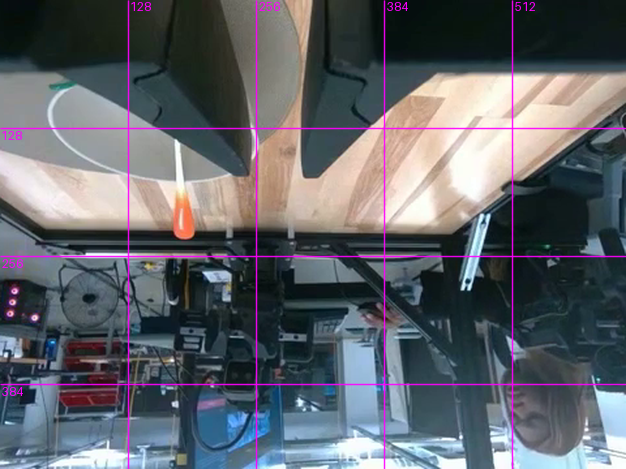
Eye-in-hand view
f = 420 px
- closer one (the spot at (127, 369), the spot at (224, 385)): The spot at (224, 385)
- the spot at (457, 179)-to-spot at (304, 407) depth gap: 3.84 m
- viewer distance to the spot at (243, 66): 0.35 m
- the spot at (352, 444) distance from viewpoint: 4.33 m
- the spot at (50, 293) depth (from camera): 4.37 m
